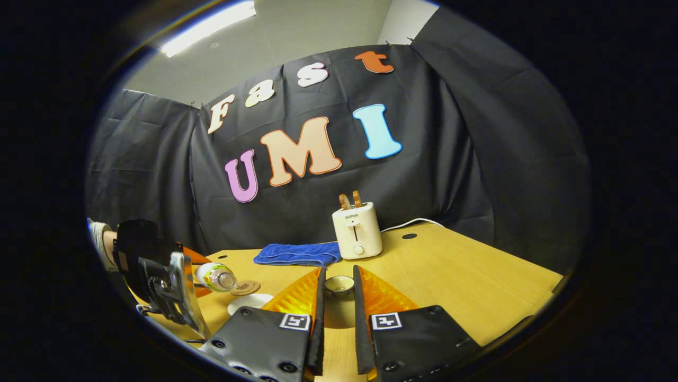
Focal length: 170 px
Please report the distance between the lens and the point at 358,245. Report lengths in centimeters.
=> 47.4 cm.
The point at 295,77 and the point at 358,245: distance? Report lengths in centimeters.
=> 128.5 cm.
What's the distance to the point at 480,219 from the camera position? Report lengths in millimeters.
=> 566 mm.
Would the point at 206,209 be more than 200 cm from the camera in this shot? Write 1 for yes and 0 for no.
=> 0
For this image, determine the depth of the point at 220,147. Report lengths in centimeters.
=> 94.2 cm.
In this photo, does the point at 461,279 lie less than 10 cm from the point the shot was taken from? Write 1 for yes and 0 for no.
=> 0
